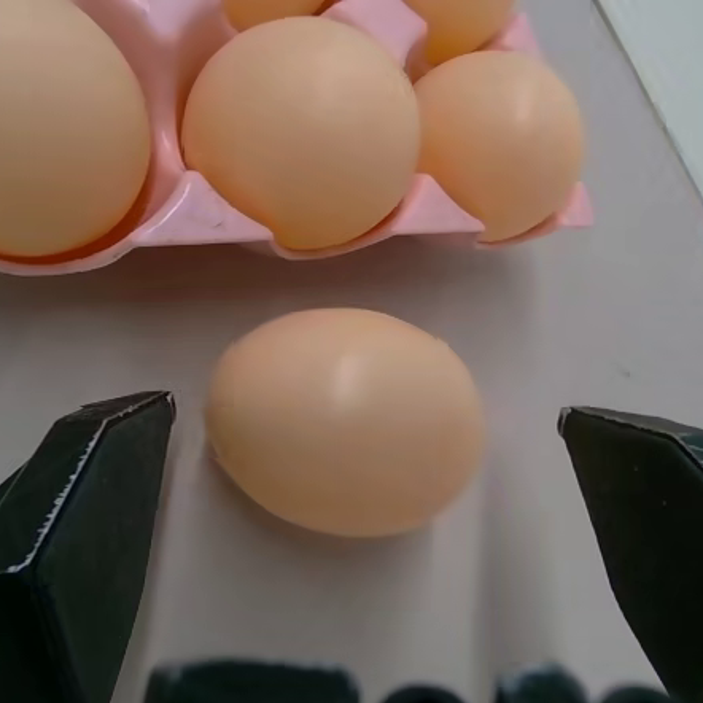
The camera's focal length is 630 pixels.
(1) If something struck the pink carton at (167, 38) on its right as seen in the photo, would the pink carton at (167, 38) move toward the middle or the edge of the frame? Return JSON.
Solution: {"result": "the edge"}
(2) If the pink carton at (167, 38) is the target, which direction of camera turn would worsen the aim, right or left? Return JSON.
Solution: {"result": "right"}
